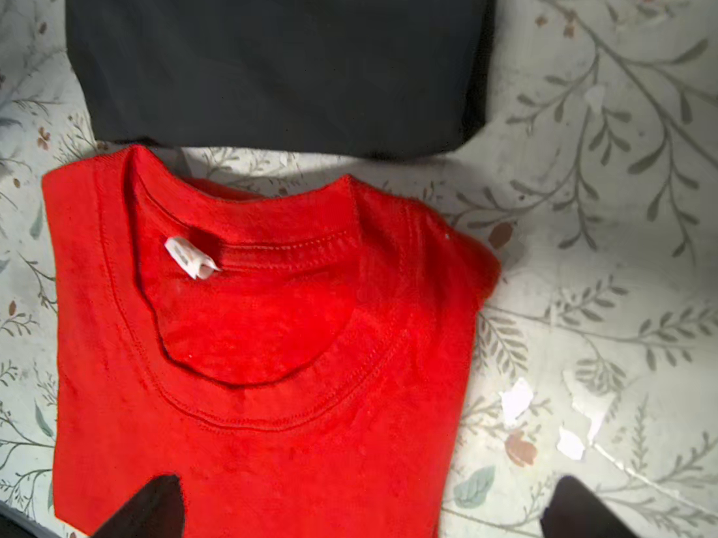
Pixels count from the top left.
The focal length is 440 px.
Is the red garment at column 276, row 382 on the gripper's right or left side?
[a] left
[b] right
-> a
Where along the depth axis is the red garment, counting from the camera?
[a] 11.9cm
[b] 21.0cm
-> b
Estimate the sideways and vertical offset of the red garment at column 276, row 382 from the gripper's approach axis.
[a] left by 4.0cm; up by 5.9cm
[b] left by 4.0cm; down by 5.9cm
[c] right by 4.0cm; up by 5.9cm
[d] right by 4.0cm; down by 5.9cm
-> b
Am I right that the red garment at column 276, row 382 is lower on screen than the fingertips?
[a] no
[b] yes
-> a
